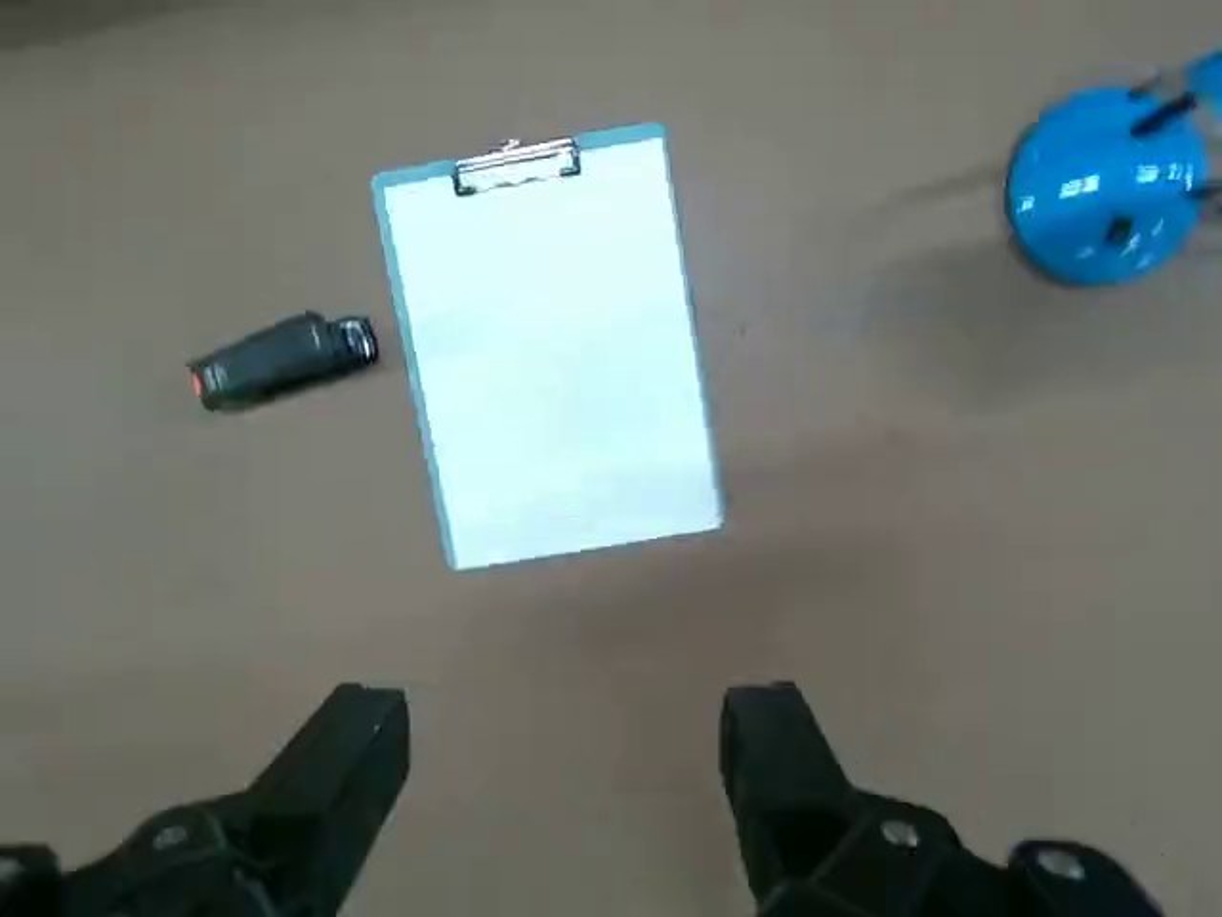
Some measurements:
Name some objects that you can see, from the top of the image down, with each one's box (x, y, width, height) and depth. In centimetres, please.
blue desk lamp: [1004, 50, 218, 235]; 52.1 cm
blue clipboard: [372, 124, 350, 445]; 55.9 cm

